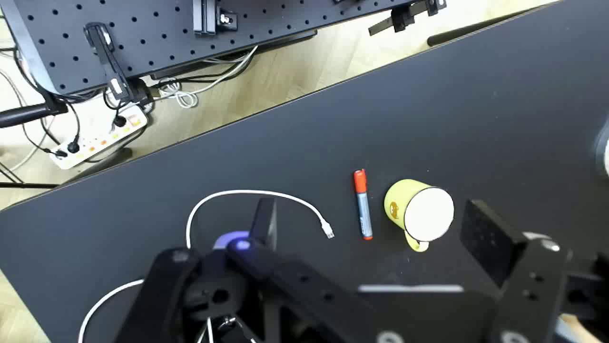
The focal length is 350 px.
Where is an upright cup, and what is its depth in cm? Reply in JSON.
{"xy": [404, 196], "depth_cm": 58.9}
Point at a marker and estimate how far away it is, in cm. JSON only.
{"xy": [364, 205], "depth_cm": 62.5}
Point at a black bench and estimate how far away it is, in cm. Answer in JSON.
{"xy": [304, 147], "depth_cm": 58.6}
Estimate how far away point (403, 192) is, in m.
0.599
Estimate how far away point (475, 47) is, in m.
0.629
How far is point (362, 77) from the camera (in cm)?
58.6
